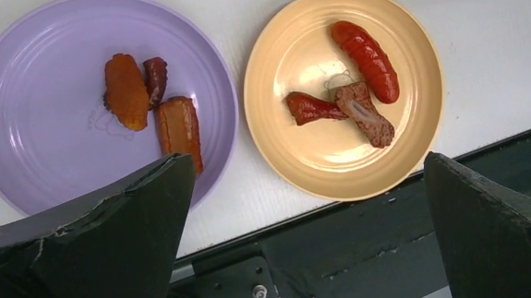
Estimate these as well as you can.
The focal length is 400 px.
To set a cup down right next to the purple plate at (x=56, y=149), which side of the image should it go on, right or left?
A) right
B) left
B
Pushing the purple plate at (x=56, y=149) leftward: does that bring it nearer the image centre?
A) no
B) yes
A
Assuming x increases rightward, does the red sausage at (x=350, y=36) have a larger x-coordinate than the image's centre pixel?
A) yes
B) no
A
